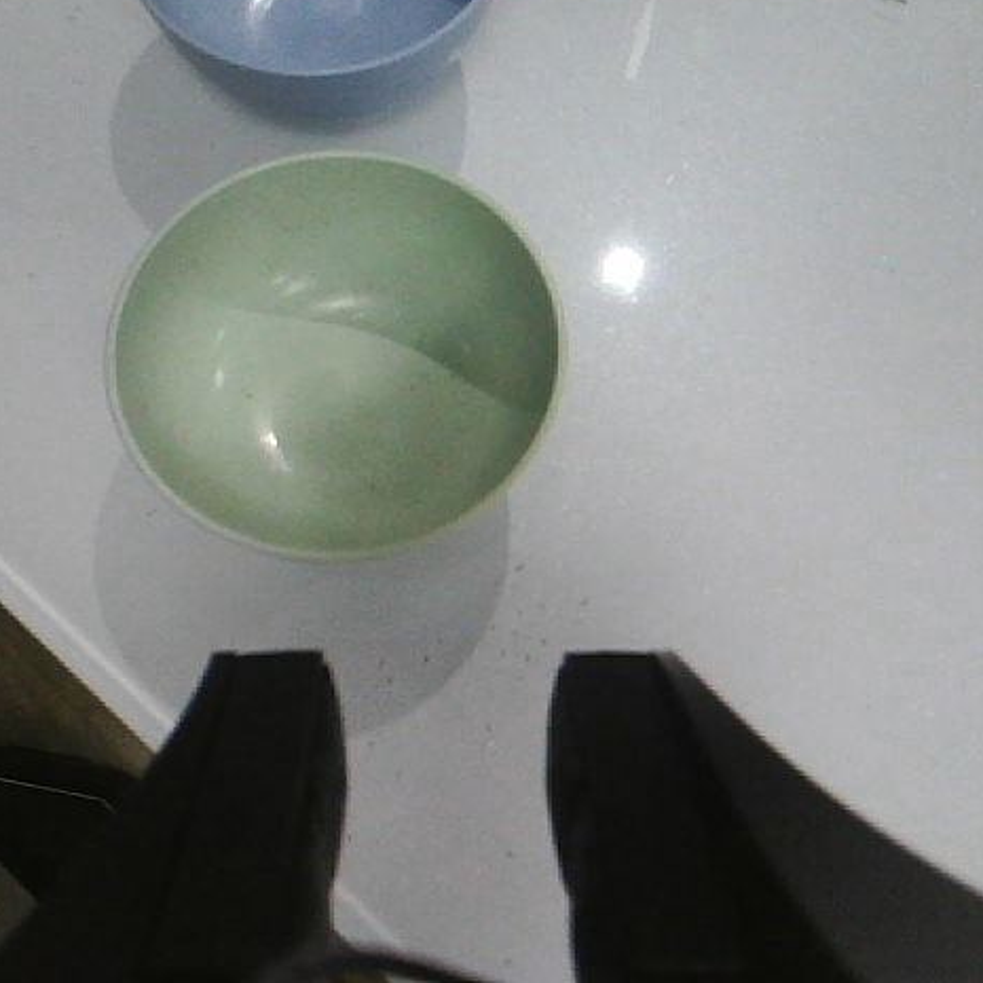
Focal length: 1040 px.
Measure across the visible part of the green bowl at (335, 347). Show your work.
Physical size ≈ 12.8 cm
Edge pixels: (108, 356), (559, 356)
Size in pixels = 559 - 108 = 451 px
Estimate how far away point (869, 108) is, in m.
0.407
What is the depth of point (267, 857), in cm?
8.0
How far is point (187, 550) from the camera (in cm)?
34.5
